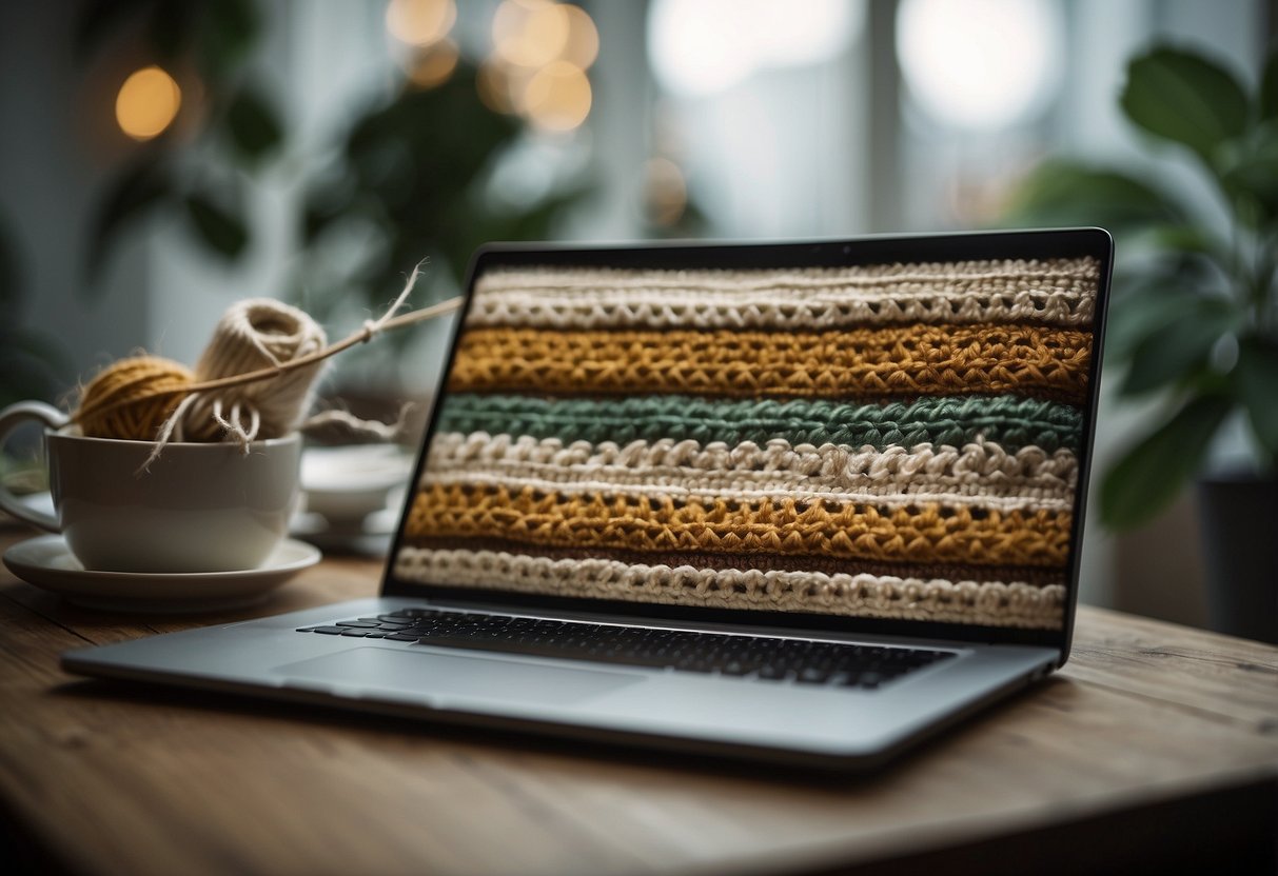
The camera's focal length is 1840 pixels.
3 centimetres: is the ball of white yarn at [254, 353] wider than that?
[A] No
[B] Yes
[B] Yes
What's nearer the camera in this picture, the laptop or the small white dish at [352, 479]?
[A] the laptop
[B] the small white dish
[A] the laptop
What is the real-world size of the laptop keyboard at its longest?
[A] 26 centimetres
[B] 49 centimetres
[A] 26 centimetres
